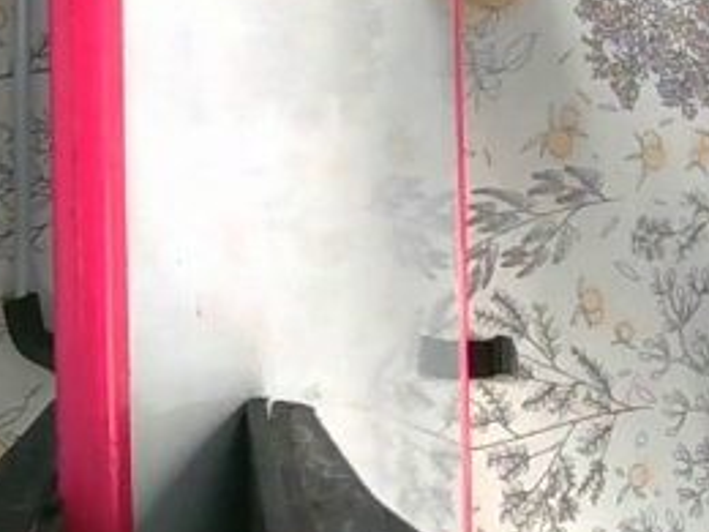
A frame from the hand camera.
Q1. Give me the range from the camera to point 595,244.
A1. It's 45.5 cm away.

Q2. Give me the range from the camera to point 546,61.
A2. It's 44.8 cm away.

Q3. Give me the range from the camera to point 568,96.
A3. It's 45.3 cm away.

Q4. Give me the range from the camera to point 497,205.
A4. It's 43.2 cm away.

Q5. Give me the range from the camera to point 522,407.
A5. It's 43.1 cm away.

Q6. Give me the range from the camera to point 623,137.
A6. It's 46.6 cm away.

